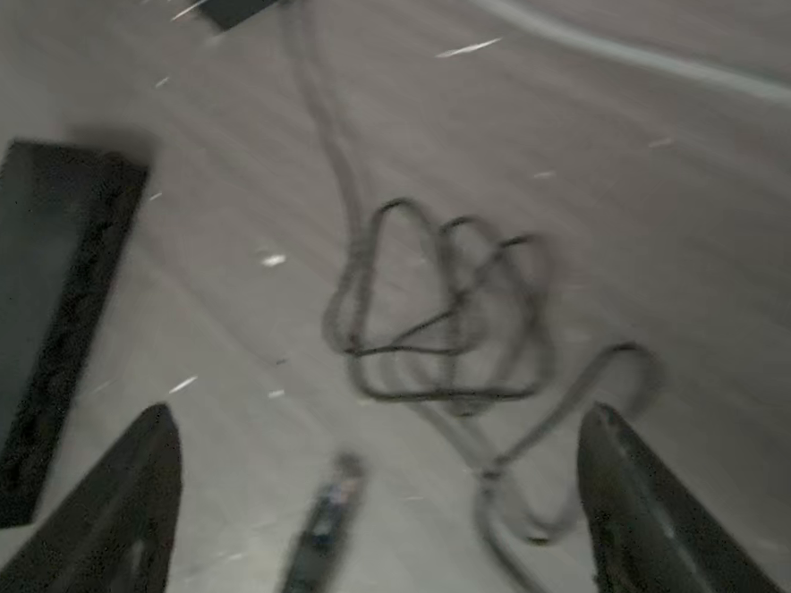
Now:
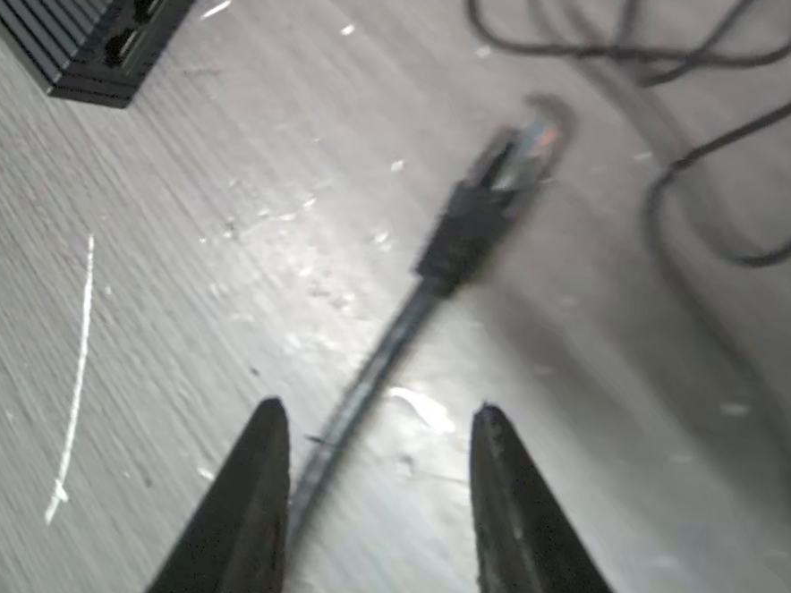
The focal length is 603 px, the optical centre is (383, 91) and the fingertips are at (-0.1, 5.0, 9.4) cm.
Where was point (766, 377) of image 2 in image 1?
out of view
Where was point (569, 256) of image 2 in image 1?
[438, 558]
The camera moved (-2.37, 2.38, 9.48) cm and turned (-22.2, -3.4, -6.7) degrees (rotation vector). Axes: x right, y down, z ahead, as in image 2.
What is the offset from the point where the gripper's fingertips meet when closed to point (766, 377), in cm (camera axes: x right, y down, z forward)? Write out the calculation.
Match in image 1: out of view, so can't triangulate
Depth ≈ 11.9 cm
Right of the camera ≈ 7.6 cm
Down from the camera ≈ 5.3 cm
Offset = (right, down, depth) − fingertips = (7.6, 5.3, 11.9) − (-0.1, 5.0, 9.4) = (7.7, 0.3, 2.5) cm
Between the fingers? no
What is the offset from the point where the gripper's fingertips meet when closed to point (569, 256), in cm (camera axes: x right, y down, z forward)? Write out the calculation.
Match in image 1: (438, 558)
Lens distortion: small
With the camera's turn undone = (438, 558) rotated by (22.2, 3.4, 6.7) degrees = (428, 265)
Parallax in x = 428 − 569 = -141 px
Pixels from centre = 428 − 383 = 45 px
Depth = (focal length × move right − pixels from centre × move ahead) / parallax = (603 × (-2.37) − 45 × 9.48) / (-141) = (-1429.11 − 426.6) / (-141) = -1855.71 / (-141) = 13.2 cm
Right of the camera ≈ 4.1 cm
Down from the camera ≈ 3.4 cm
Offset = (right, down, depth) − fingertips = (4.1, 3.4, 13.2) − (-0.1, 5.0, 9.4) = (4.2, -1.6, 3.8) cm
Between the fingers? no
